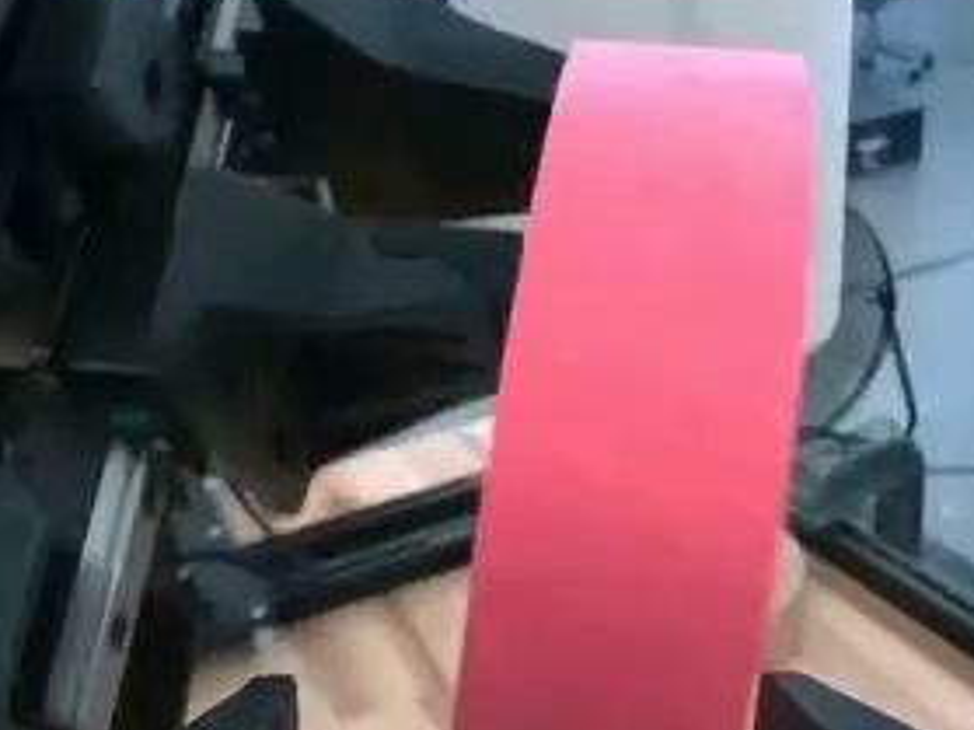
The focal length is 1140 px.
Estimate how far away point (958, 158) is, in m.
4.31
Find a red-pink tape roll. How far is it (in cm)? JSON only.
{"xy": [644, 413], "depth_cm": 8.1}
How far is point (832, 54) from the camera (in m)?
0.44
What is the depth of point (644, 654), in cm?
8.5
